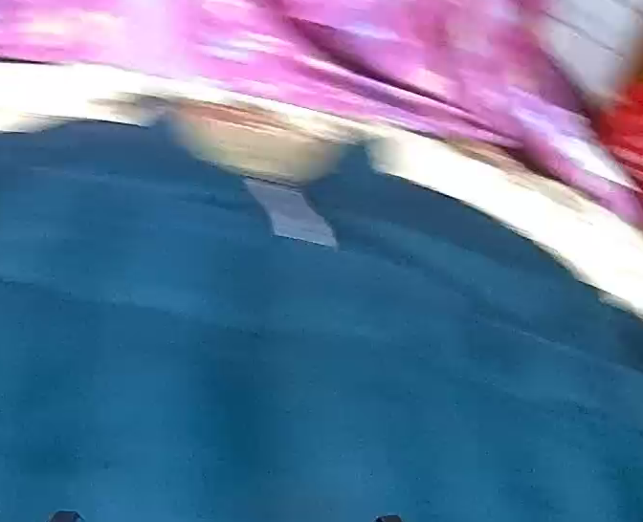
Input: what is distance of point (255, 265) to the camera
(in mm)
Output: 292 millimeters.
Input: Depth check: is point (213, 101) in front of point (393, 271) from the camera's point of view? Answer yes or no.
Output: No.
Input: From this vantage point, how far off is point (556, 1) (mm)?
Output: 1092 millimeters.
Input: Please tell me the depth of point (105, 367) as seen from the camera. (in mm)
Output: 205 millimeters.
